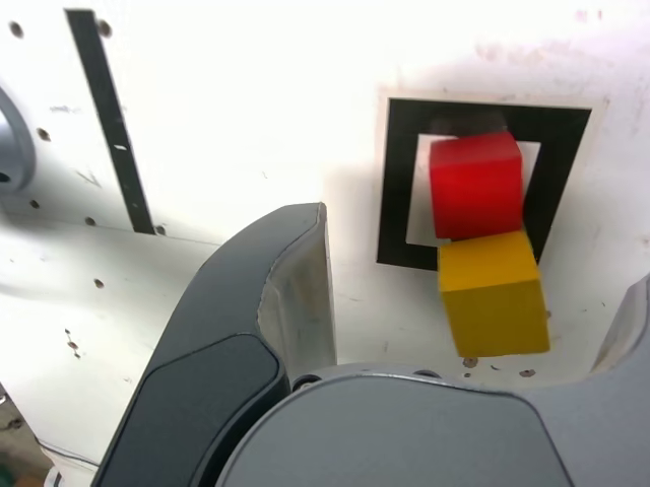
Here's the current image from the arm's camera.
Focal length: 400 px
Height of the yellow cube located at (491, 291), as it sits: 0.079 meters
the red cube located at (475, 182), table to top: 0.043 meters
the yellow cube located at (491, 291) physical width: 0.038 meters
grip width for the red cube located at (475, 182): 0.039 meters
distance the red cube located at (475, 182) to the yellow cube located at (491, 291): 0.050 meters
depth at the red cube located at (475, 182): 0.179 meters
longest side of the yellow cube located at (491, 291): 0.055 meters
